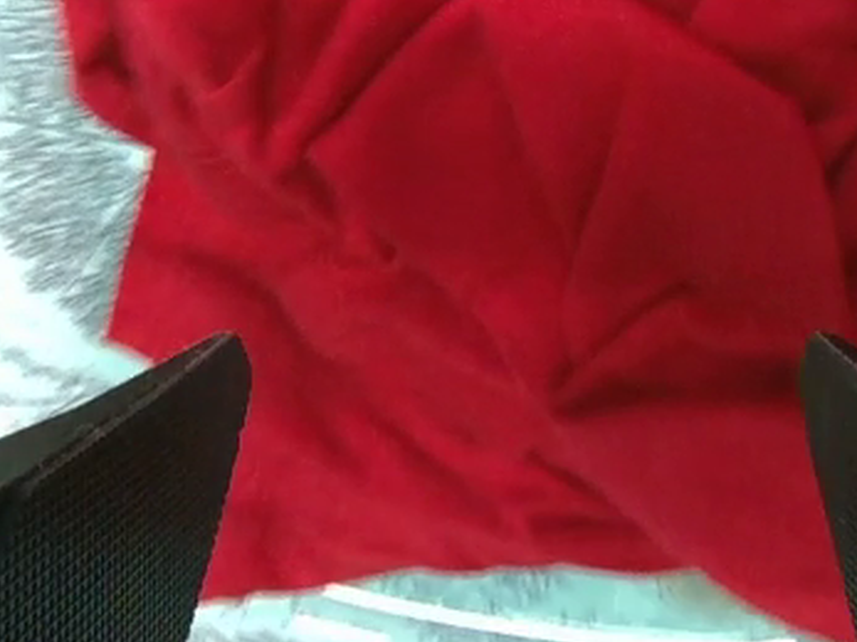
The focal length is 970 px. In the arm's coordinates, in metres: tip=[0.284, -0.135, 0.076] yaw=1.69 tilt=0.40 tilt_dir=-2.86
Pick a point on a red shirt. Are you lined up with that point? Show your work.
Red shirt: at (677, 23)
Going straight down, the gripper lands at: (536, 246)
Offset right in the image ~ 0.023 m
Offset up in the image ~ 0.043 m
Image right, in the arm's axes = (cos(yaw), sin(yaw)) = (cos(1.69), sin(1.69)) = (-0.119, 0.993)
Image up, in the arm's axes = (-sin(yaw), cos(yaw)) = (-0.993, -0.119)
Move = offset right * image right + offset up * image up = 0.023 * (-0.119, 0.993) + 0.043 * (-0.993, -0.119) = (-0.045, 0.018) m
New position = tip + move = (0.284, -0.135) + (-0.045, 0.018) = (0.239, -0.117) m
Distance to move = sqrt((-0.045)**2 + 0.018**2) = 0.048 m
Lined up (within 0.02 m)? 0.048 >= 0.02, so no
